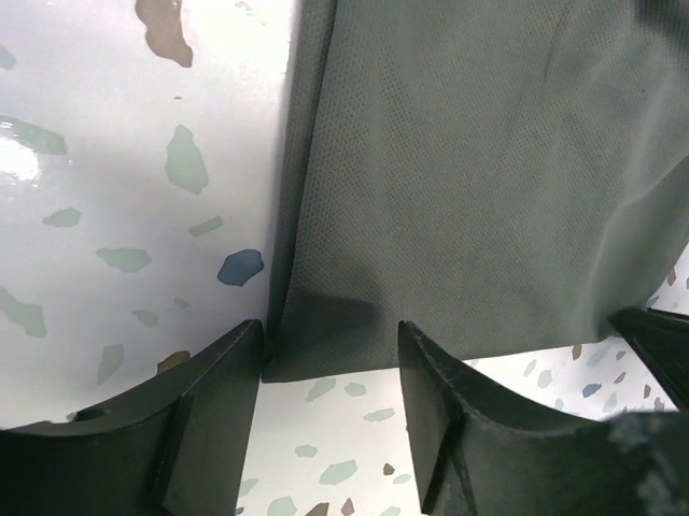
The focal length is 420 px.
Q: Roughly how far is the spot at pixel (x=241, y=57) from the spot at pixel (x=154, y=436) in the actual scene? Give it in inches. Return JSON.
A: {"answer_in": 3.9}
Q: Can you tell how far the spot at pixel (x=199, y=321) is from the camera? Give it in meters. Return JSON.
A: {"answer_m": 0.140}
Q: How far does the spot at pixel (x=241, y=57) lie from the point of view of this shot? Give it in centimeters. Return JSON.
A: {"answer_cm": 11.6}
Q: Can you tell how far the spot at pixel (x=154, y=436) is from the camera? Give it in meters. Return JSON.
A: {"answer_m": 0.067}
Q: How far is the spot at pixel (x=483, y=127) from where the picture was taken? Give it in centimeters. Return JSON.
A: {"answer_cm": 16.0}
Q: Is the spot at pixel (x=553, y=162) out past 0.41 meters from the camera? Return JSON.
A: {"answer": false}
